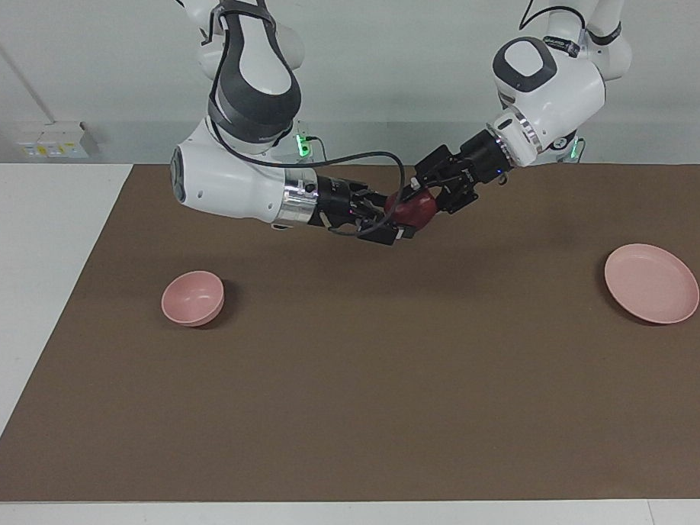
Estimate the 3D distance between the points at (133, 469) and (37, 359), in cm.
31.6
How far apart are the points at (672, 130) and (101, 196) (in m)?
2.108
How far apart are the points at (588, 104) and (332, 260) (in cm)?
61.8
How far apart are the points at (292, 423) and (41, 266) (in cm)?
69.0
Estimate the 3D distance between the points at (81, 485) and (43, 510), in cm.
6.0
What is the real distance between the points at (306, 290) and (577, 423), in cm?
59.6
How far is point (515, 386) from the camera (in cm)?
89.4
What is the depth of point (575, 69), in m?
0.685
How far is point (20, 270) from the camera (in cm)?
102.7
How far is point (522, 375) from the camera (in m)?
0.904
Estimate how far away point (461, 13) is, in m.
1.557
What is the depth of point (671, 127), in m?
1.958
